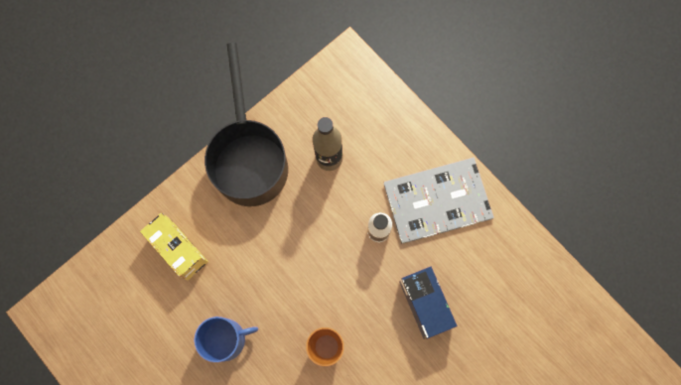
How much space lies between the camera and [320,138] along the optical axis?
53.43 inches

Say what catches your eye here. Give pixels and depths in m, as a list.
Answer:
- bottle (328, 145): 1.369 m
- cup (325, 346): 1.437 m
- box (174, 246): 1.419 m

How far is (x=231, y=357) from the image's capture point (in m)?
1.39

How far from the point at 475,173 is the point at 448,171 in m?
0.06

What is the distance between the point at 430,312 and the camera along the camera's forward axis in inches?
54.11

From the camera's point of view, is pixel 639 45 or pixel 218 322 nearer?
pixel 218 322

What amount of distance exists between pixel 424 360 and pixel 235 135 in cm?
62.9

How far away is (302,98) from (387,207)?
0.32 metres

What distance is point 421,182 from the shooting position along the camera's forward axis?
1.50 m

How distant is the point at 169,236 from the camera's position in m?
1.42

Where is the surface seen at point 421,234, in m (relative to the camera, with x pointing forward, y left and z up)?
(1.475, -0.172, -0.090)

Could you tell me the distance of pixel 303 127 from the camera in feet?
5.08

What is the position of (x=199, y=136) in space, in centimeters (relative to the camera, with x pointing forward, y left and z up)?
(249.8, 51.3, 20.3)

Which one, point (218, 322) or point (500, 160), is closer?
point (218, 322)

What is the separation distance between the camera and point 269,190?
4.673 feet

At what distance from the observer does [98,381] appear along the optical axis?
143.3 cm

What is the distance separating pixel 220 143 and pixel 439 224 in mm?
503

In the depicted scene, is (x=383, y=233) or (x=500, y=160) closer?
(x=383, y=233)
